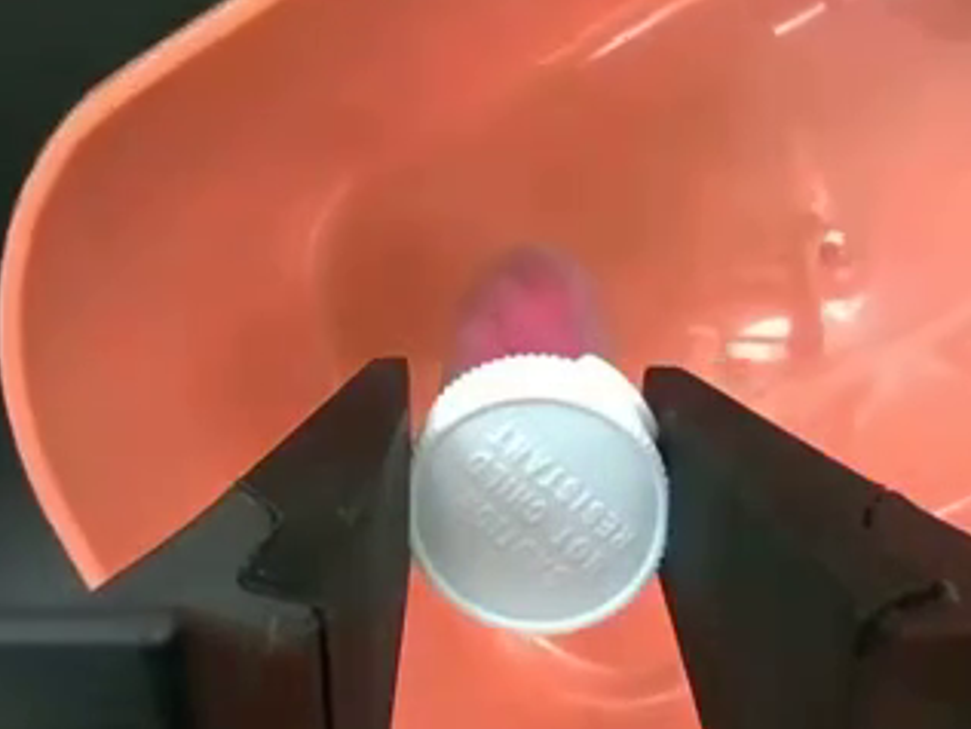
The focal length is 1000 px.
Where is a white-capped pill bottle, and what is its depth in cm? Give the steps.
Pixel: (531, 506)
Edges: (418, 445), (657, 445)
Size in pixels = 657 - 418 = 239 px
Real size ≈ 2.2 cm
Distance = focal length · real size / size in pixels = 1000 · 2.2 / 239 = 9.2 cm
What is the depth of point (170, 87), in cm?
10.7
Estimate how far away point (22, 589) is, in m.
0.196
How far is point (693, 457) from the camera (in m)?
0.087
